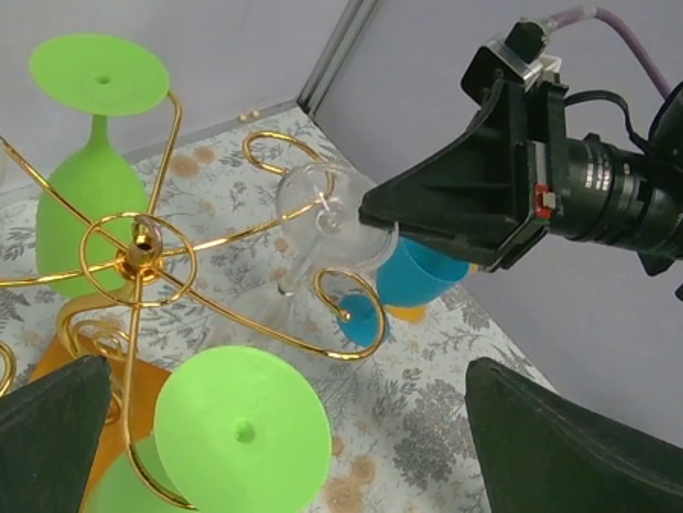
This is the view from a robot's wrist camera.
- depth of the spot at pixel (333, 25)
A: 156.8 cm B: 87.5 cm
- B: 87.5 cm
- How much distance separates the camera from the spot at pixel (336, 110)?
A: 203.6 cm B: 428.8 cm C: 96.7 cm
- C: 96.7 cm
- Which is farther out, the spot at pixel (484, 407) or the spot at pixel (644, 325)?
A: the spot at pixel (644, 325) B: the spot at pixel (484, 407)
- A: the spot at pixel (644, 325)
- So how far is the spot at pixel (484, 407) from the spot at pixel (333, 25)?
A: 82.8 cm B: 170.3 cm
- A: 82.8 cm
- Depth check: is the spot at pixel (590, 128) in front of the spot at pixel (520, 230) from the camera's point of view?
A: No B: Yes
- A: No
